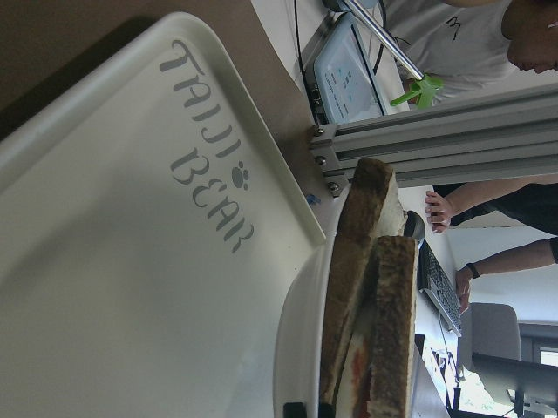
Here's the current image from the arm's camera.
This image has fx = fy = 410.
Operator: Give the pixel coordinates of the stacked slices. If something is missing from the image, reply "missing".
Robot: (398, 322)
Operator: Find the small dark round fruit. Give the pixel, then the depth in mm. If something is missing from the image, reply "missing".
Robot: missing
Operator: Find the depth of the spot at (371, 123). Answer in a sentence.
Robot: The z-distance from the camera to the spot at (371, 123) is 355 millimetres.
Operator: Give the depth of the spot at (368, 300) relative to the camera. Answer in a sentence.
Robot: The camera's distance to the spot at (368, 300) comes out to 159 millimetres.
